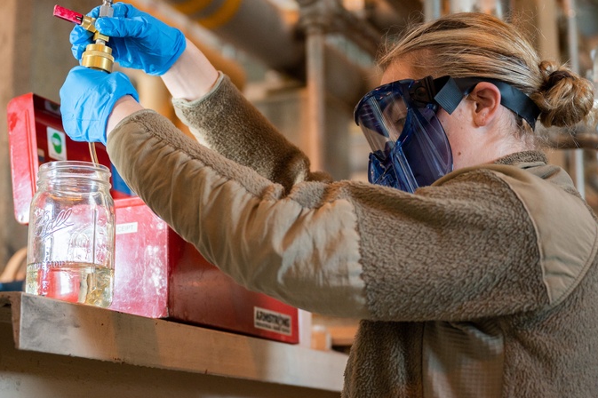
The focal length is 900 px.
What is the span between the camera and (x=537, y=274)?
102 centimetres

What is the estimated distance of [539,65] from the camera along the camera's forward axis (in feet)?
4.33

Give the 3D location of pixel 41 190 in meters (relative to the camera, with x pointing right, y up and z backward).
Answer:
(-0.38, 0.01, -1.32)

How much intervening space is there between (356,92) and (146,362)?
3445 mm

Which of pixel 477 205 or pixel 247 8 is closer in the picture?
pixel 477 205

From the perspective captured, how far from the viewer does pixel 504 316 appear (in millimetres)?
1073

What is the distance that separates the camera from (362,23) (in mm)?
3949

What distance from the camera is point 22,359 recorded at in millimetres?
1177

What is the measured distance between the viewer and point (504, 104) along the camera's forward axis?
4.11 feet

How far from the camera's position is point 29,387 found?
3.89 ft

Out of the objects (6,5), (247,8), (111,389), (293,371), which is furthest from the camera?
(247,8)

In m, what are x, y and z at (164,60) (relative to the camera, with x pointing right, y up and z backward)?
(-0.21, 0.21, -1.37)

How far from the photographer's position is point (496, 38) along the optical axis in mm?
1269

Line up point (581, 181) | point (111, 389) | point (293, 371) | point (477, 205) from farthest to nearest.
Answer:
point (581, 181)
point (293, 371)
point (111, 389)
point (477, 205)

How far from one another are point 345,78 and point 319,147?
2.12 feet

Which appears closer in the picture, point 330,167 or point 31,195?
point 31,195

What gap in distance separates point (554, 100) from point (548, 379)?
0.41 metres

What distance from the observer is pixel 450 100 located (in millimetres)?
1228

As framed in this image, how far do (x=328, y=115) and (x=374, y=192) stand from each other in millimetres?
3468

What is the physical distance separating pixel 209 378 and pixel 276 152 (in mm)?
421

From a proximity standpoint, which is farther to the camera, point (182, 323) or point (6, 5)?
point (6, 5)

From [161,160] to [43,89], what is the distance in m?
1.72

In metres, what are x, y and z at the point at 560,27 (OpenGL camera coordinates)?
(1.21, 0.80, -4.21)
